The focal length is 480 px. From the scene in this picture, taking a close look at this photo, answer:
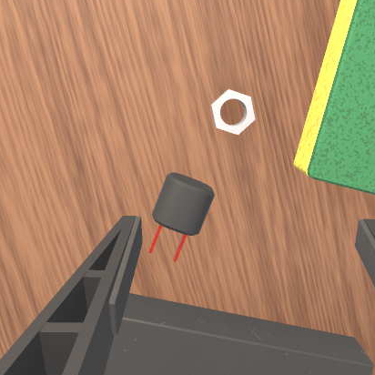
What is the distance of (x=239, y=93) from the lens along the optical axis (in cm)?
22.8

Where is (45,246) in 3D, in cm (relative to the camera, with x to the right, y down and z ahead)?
(-7.2, 3.0, 25.2)

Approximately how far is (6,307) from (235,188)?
134 mm

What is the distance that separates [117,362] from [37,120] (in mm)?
122

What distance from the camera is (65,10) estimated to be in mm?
231

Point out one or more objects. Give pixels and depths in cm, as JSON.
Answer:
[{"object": "plug", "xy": [181, 207], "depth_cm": 22.2}, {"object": "nut", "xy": [246, 118], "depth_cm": 23.0}]

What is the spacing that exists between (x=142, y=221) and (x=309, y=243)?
0.290ft

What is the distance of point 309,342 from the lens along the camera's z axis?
0.243 meters

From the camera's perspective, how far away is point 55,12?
0.760ft

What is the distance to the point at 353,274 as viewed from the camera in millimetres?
255

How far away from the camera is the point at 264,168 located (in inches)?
9.65

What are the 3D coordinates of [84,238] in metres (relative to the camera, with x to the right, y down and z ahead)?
(-0.053, 0.026, 0.251)

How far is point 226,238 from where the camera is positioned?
9.90 inches

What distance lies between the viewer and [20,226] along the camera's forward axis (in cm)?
25.0

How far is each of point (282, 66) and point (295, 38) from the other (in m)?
0.015
